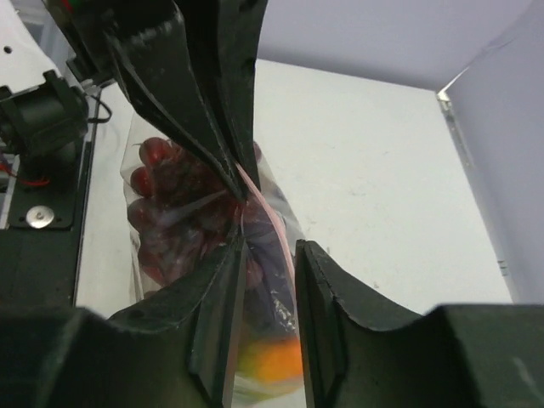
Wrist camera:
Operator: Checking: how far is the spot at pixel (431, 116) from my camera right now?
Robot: Roughly 81.7 centimeters.
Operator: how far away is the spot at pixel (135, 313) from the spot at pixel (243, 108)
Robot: Roughly 11.3 centimeters.
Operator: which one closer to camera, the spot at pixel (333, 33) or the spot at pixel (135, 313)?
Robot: The spot at pixel (135, 313).
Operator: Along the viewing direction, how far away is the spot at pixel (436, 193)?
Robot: Roughly 71.2 centimeters.
